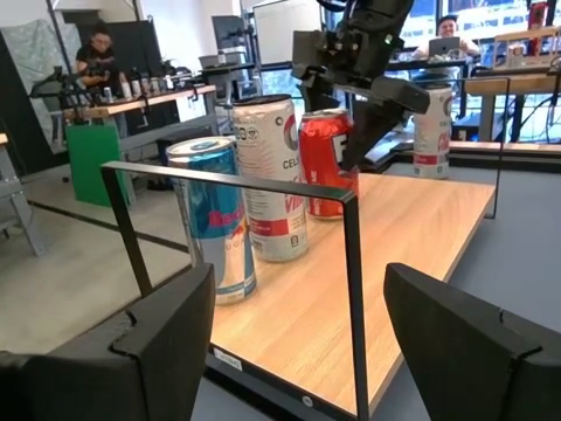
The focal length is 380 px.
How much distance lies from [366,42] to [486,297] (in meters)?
0.29

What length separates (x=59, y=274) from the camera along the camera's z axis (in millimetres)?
2319

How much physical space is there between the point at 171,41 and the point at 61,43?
113.9 centimetres

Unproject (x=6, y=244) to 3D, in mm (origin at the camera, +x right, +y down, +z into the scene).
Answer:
(-2182, 275, 2887)

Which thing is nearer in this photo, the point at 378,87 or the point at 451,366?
the point at 451,366

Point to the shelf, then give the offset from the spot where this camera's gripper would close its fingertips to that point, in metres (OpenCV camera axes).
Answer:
(401,235), offset (0.126, 0.007, 0.307)

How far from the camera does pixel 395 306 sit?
0.10 meters

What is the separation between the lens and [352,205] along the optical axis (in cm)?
16.3

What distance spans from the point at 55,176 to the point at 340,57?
4121 mm

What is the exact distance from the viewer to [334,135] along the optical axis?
16.54 inches

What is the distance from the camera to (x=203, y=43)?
14.347 ft

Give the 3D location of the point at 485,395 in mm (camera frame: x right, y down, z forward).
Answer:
(35, 32, 66)

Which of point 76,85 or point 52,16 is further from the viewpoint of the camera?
point 52,16

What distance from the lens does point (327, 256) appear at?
1.297 feet

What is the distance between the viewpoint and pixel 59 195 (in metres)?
3.66

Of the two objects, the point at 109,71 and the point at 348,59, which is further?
the point at 109,71

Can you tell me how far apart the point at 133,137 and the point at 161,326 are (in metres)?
3.25

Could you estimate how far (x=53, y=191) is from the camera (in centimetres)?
373.6
